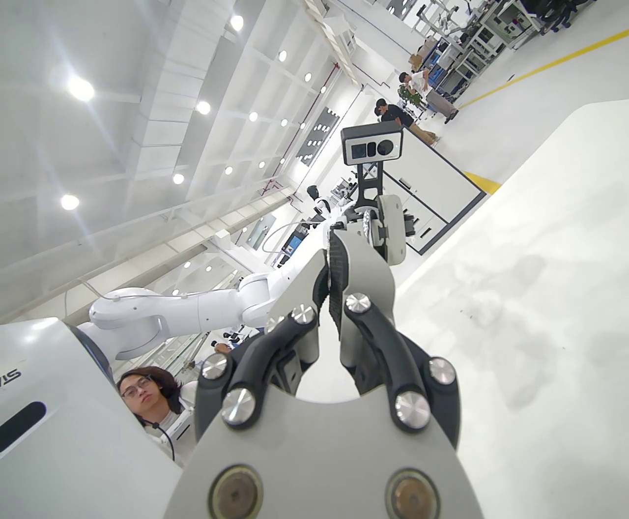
(1) In this picture, how far from the camera is the point at x=491, y=338?
Solution: 26.1 cm
(2) Please report the distance between the lens and the point at x=394, y=176.
Solution: 192.0 cm
(3) How far is the point at x=412, y=164 away from the point at x=487, y=176?
Solution: 76.3 cm
